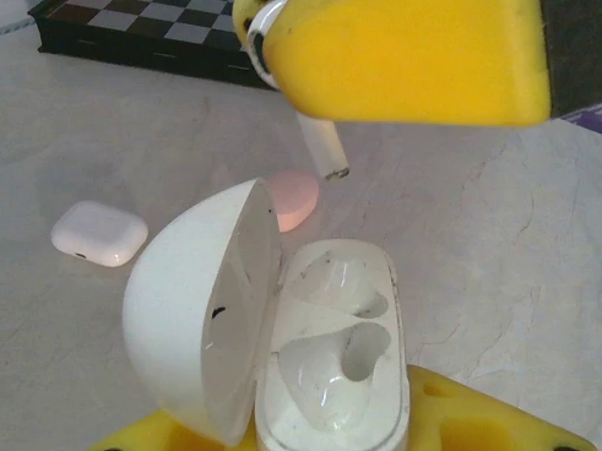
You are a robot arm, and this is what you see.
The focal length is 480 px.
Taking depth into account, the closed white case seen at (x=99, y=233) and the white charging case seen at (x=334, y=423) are 31.3 centimeters apart.
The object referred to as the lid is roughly 3.2 centimeters long.
